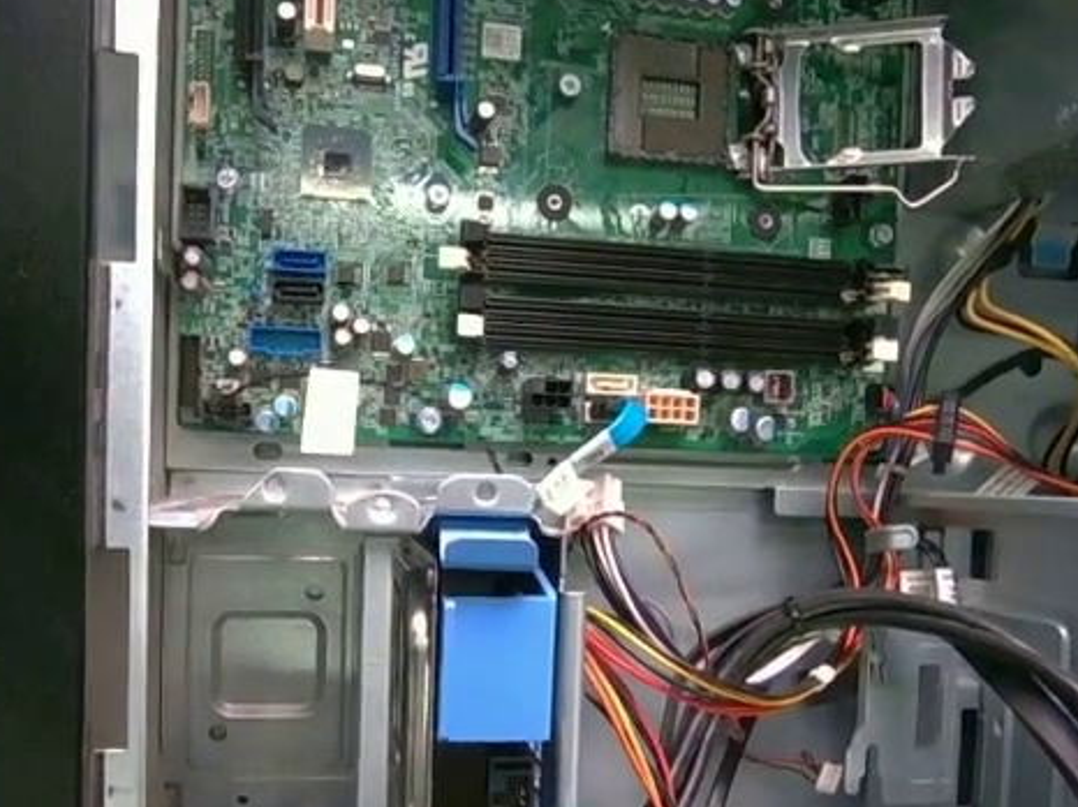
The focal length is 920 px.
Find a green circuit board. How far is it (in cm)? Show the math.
Location: (334, 151)
Edge pixels: (182, 181), (890, 203)
Apparent size = sqrt((890 - 182)**2 + (203 - 181)**2) = 708 px
Actual size ~ 23.9 cm
Distance = focal length * actual size / apparent size = 920 * 23.9 / 708 = 31.1 cm
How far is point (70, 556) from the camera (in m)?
0.14
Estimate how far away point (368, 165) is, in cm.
29.2
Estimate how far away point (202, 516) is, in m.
0.16
